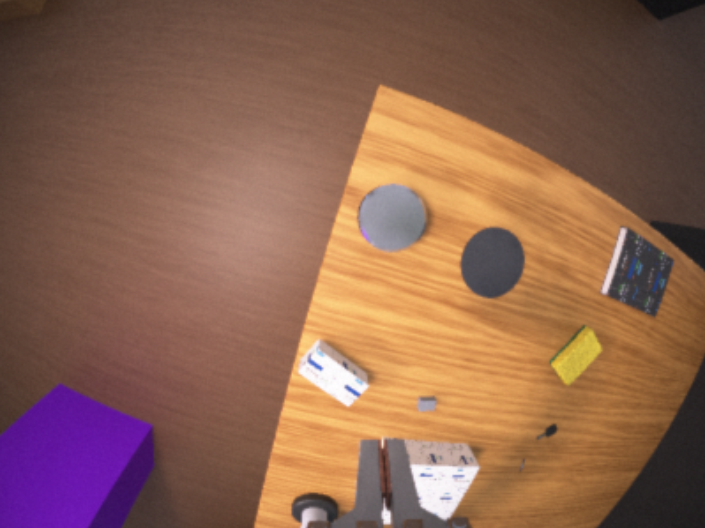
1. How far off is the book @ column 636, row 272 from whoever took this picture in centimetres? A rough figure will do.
47 cm.
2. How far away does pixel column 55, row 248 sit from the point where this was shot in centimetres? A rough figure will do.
111 cm.
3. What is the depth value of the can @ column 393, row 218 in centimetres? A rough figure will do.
41 cm.
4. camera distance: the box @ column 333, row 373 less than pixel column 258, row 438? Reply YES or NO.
YES.
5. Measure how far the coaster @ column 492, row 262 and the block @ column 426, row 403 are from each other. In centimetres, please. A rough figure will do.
23 cm.
